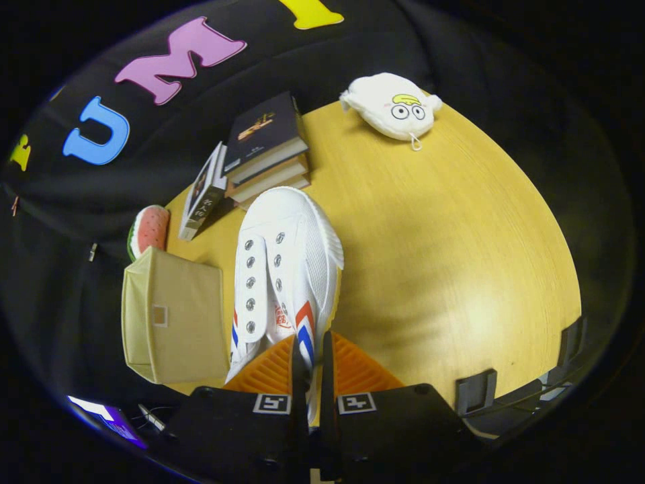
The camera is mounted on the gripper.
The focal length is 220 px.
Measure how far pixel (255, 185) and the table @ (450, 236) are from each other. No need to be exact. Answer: 35 cm
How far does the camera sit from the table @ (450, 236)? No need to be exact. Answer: 27 cm
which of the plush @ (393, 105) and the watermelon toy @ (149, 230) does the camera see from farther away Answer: the watermelon toy
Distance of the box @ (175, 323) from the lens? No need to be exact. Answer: 29 cm
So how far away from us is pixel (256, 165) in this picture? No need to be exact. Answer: 35 cm
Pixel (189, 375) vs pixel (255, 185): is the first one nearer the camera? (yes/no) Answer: yes
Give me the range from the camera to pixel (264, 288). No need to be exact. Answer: 15 cm
